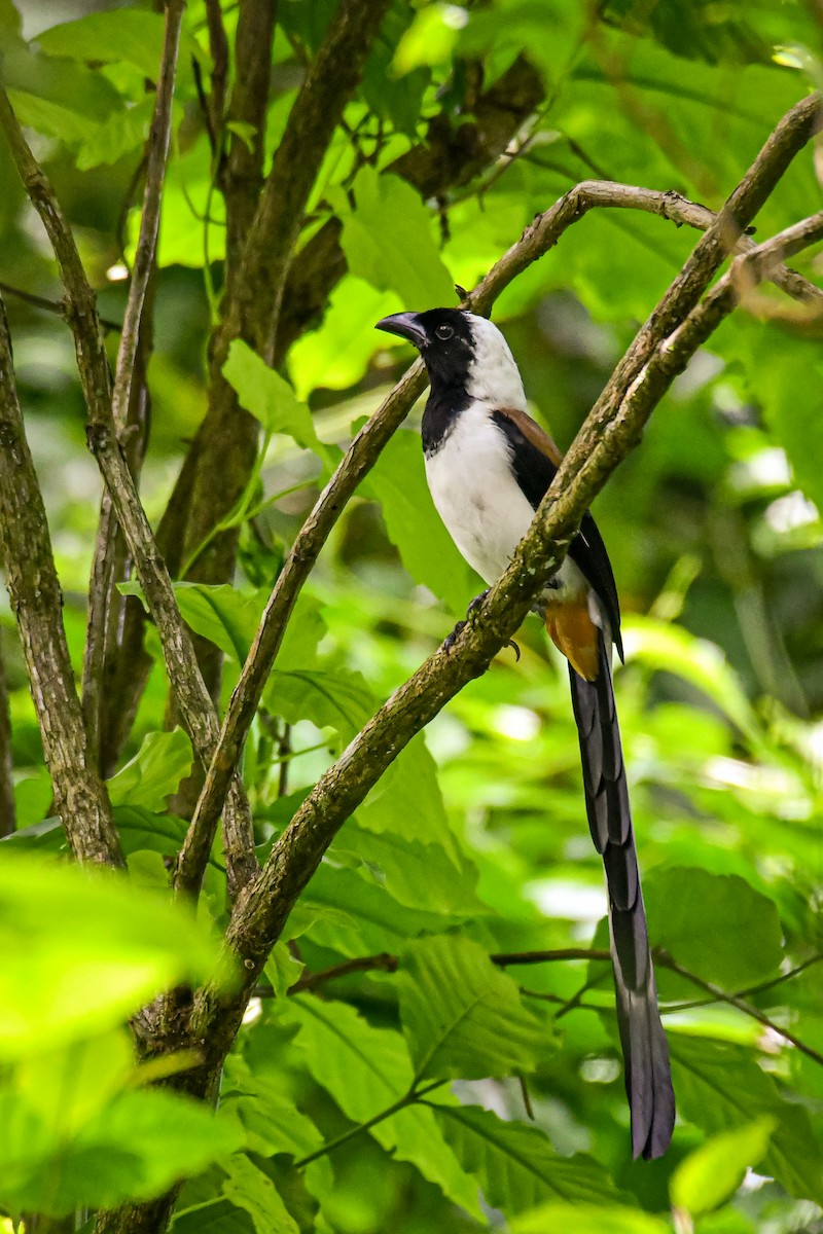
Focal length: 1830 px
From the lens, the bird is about 96 cm away.
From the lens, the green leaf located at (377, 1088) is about 84 cm away.
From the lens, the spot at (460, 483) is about 94 cm away.
